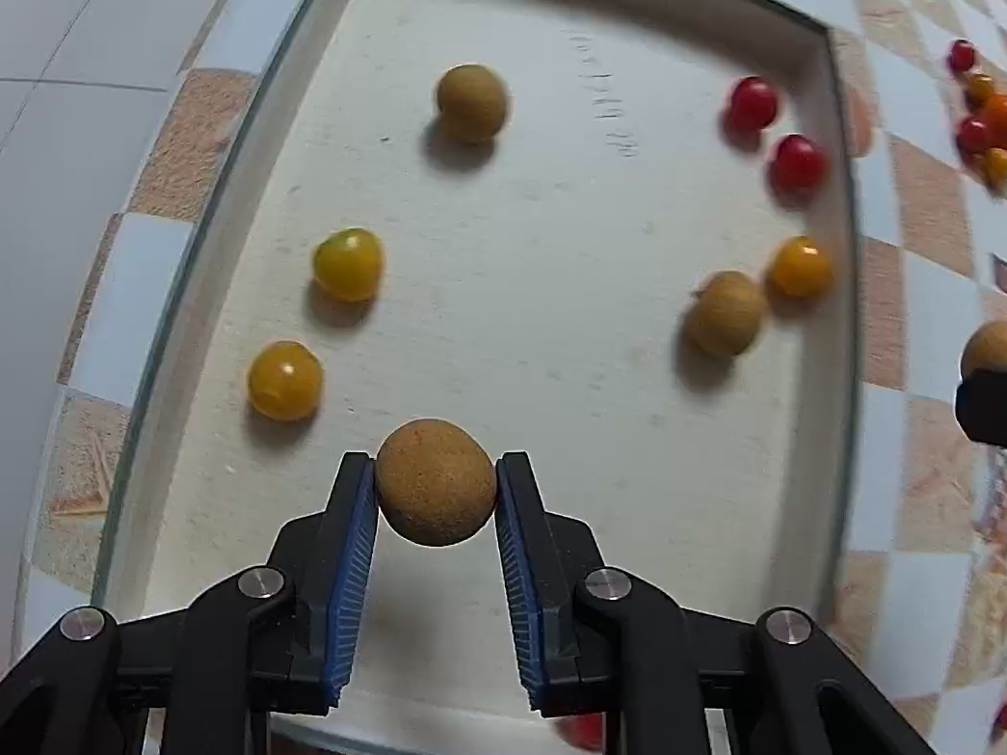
In a top-to-bottom list of what's in the photo, would the tan round fruit at pixel (433, 470) be placed ahead of the yellow tomato at pixel (347, 261)?
Options: yes | no
no
Picture a shutter sliding up over the image from the bottom. Which gets covered first: the tan round fruit at pixel (433, 470) or the yellow tomato at pixel (347, 261)?
Options: the yellow tomato | the tan round fruit
the tan round fruit
If the image were rotated by two quarter turns, would the yellow tomato at pixel (347, 261) sit on the left or right?
Options: left | right
right
